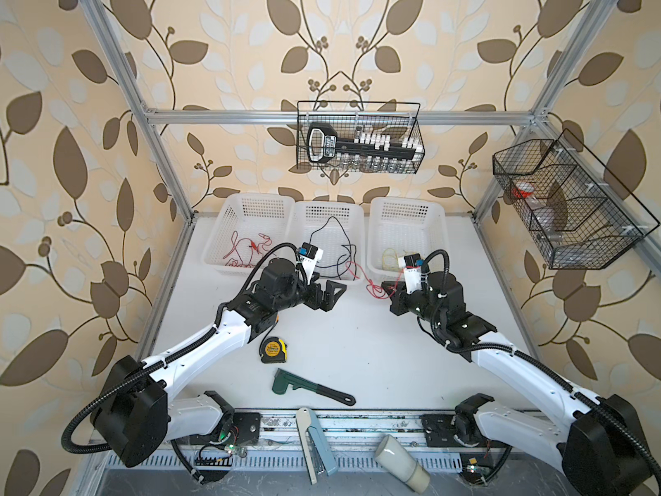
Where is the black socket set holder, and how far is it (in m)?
(324, 143), 0.853 m
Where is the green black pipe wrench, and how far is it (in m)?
(284, 380), 0.818 m
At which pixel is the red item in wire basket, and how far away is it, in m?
(522, 190), 0.818 m
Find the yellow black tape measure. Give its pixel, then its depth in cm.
(274, 350), 85.2 cm
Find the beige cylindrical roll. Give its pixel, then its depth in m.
(388, 453), 0.671 m
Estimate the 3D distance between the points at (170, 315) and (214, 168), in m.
0.53
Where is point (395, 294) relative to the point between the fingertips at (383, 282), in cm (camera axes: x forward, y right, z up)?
-10.5, 0.4, -1.5
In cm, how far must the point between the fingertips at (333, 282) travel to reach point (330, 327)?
21.7
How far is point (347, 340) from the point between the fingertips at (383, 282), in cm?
22.2
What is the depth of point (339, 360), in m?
0.86
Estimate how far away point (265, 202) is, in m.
1.16
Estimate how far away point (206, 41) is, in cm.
79.4
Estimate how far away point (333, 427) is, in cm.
76.1
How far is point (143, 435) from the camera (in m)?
0.41
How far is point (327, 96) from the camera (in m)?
0.90
